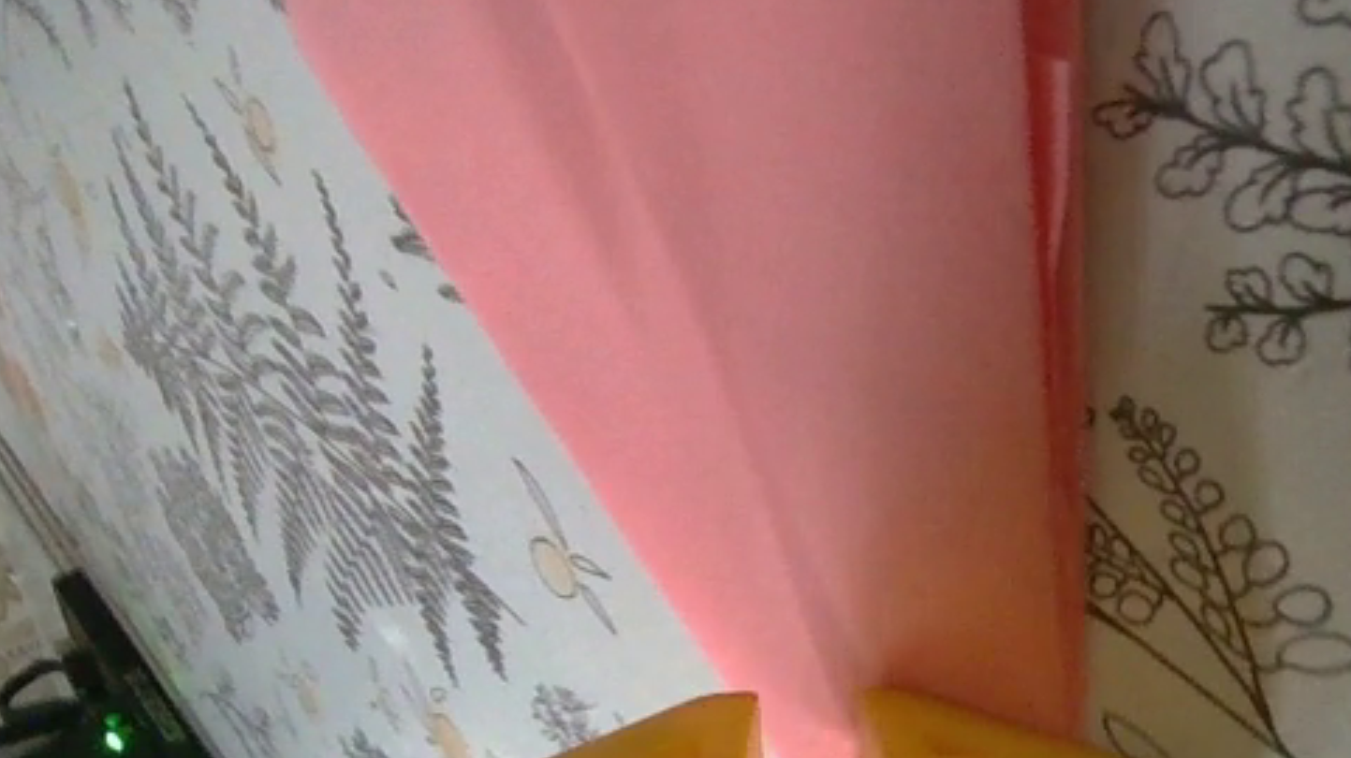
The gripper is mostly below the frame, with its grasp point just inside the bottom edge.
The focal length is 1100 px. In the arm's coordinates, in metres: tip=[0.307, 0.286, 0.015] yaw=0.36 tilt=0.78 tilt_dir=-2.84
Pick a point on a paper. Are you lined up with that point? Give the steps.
Paper: pixel (681, 74)
Spot straight below the gripper: (832, 728)
Error right in the picture ≈ -0.012 m
Error up in the picture ≈ 0.055 m
Picture right, in the arm's axes = (cos(yaw), sin(yaw)) = (cos(0.36), sin(0.36)) = (0.936, 0.352)
Picture up, in the arm's axes = (-sin(yaw), cos(yaw)) = (-0.352, 0.936)
Move = error right × picture right + error up × picture up = -0.012 × (0.936, 0.352) + 0.055 × (-0.352, 0.936) = (-0.031, 0.047) m
Goal = tip + move = (0.307, 0.286) + (-0.031, 0.047) = (0.276, 0.333) m
Length of the move = √((-0.031)² + 0.047²) = 0.056 m
Lined up (within 0.02 m)? 0.056 ≥ 0.02, so no
